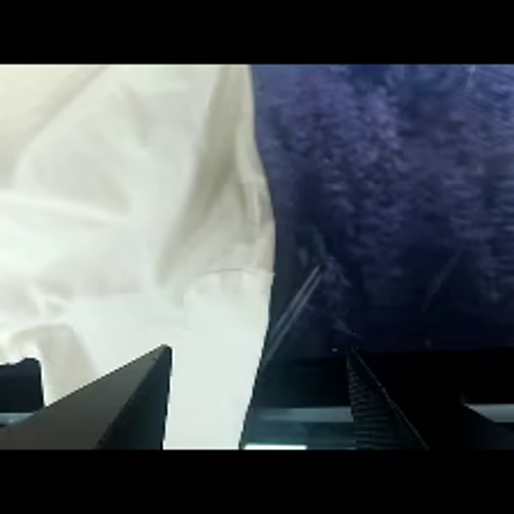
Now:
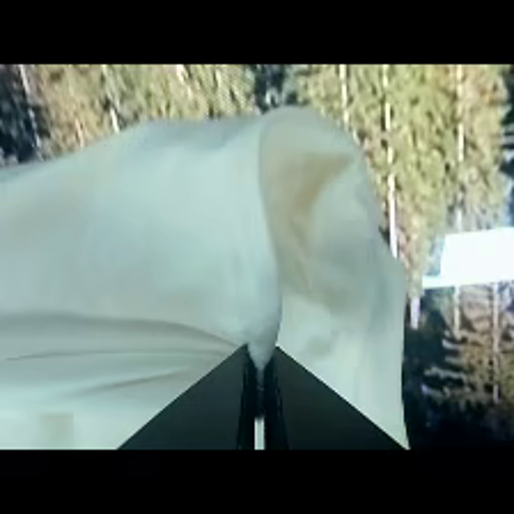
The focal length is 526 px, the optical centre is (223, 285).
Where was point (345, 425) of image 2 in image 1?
on the gripper
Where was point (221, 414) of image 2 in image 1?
on the gripper
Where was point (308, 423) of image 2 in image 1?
on the gripper
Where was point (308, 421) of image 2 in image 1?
on the gripper
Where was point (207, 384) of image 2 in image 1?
on the gripper
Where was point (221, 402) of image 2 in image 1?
on the gripper
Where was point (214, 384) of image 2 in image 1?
on the gripper
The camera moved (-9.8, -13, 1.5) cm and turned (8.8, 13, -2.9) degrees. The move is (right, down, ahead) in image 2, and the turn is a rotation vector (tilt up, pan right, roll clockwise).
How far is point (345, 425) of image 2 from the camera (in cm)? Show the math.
In image 1: it moves with the camera, so can't triangulate
Estimated depth ≈ 11.0 cm
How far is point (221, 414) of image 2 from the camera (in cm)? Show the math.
In image 1: it moves with the camera, so can't triangulate
Estimated depth ≈ 11.6 cm
